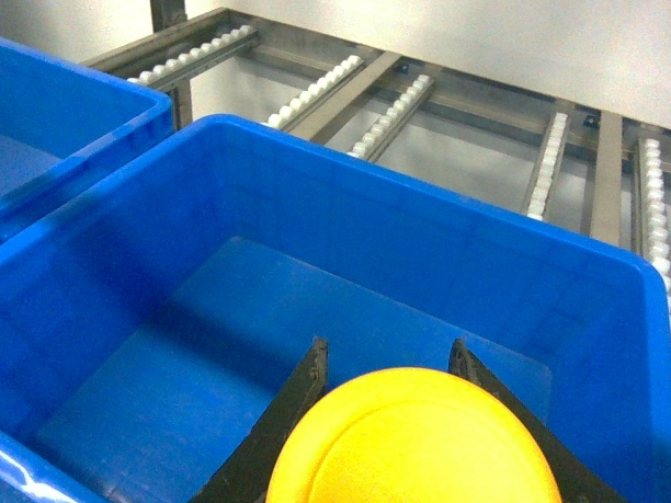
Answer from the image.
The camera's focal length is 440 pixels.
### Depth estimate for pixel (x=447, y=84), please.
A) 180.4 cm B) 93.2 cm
B) 93.2 cm

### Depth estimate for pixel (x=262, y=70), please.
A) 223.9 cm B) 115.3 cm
B) 115.3 cm

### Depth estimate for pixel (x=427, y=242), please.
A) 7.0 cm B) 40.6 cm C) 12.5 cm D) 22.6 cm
B) 40.6 cm

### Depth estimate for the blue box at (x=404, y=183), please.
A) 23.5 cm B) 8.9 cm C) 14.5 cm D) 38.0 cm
D) 38.0 cm

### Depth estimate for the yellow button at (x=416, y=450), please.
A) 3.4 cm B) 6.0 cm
B) 6.0 cm

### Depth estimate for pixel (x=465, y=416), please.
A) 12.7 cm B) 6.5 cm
B) 6.5 cm

